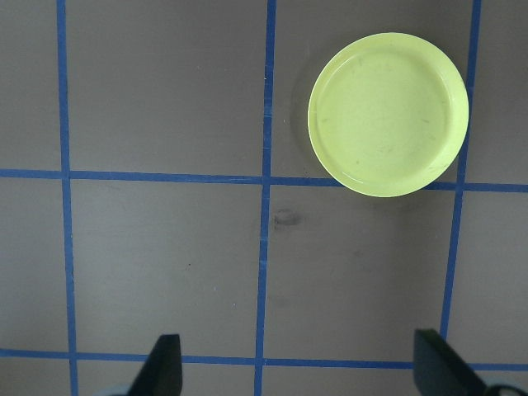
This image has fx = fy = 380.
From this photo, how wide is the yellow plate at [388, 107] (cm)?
18.5 cm.
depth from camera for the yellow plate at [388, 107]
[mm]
452 mm.
